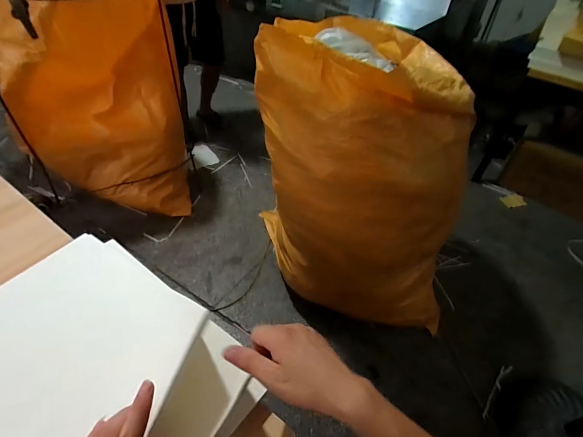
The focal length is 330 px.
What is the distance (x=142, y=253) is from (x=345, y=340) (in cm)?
102.1

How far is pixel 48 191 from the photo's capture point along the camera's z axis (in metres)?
1.832

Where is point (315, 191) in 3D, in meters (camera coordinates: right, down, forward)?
(0.080, -0.087, 1.060)

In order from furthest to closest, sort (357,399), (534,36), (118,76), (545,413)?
(534,36), (118,76), (545,413), (357,399)

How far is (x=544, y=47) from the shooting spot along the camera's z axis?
1.754 metres

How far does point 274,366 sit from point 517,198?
2200 mm

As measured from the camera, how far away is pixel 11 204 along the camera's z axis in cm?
67.3

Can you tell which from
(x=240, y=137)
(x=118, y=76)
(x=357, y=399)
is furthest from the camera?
(x=240, y=137)

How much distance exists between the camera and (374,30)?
1.382 m

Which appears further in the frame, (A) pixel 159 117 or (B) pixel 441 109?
(A) pixel 159 117

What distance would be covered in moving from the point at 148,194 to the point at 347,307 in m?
1.130

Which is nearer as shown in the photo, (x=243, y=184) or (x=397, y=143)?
(x=397, y=143)

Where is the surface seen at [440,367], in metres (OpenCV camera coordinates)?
(0.640, 0.637, 1.356)

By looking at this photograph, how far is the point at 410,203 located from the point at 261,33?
0.677m

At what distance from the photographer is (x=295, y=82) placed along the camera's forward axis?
92.3 cm

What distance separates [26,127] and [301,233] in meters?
1.295

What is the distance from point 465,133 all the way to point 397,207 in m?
0.319

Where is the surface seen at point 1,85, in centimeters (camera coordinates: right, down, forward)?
(-114.7, -52.5, 134.9)

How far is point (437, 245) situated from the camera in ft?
4.035

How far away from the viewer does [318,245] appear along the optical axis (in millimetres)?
1175

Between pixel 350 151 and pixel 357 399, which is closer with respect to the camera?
pixel 357 399

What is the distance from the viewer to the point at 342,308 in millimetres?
1357

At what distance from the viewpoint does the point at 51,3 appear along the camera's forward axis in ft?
3.933
